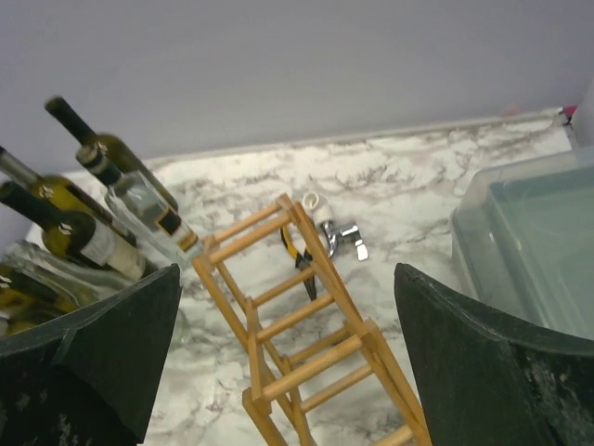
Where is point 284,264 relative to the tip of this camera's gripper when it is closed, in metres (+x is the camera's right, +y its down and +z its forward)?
(-0.021, 0.047, 0.479)

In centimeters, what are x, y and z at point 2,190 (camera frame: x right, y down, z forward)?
(-35.5, -4.1, 42.9)

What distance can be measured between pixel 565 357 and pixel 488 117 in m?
0.748

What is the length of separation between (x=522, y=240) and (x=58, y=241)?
0.572 m

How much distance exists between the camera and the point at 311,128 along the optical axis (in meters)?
0.746

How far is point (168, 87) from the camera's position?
0.675 metres

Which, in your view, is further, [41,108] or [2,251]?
[2,251]

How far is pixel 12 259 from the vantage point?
1.183 ft

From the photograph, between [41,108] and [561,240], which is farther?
[41,108]

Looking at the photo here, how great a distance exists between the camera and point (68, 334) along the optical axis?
80 mm

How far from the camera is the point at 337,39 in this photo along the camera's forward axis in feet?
1.897

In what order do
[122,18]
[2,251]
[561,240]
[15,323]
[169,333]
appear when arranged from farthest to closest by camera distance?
[2,251], [122,18], [15,323], [561,240], [169,333]

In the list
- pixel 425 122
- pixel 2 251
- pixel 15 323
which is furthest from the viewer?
pixel 2 251

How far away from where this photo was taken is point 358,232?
1.974 feet

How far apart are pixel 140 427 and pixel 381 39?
61.3 cm

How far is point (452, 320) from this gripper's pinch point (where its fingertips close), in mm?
73

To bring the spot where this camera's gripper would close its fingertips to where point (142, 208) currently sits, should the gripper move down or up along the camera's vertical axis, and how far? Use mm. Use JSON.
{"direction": "up", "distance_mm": 44}

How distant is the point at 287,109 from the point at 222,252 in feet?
1.357

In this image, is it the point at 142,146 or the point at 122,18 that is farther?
the point at 142,146

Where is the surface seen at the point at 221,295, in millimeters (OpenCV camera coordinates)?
(-84, 74, 389)

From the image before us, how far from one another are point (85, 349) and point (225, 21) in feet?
1.948

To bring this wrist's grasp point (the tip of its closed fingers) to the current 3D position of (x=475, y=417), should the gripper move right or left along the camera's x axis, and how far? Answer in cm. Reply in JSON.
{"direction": "right", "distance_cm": 4.5}

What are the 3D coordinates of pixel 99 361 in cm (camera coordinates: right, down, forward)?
(-4.9, 3.4, 8.9)

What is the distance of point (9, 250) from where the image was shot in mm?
365

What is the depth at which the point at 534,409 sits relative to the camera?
0.061m

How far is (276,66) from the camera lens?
0.625m

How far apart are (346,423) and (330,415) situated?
0.023m
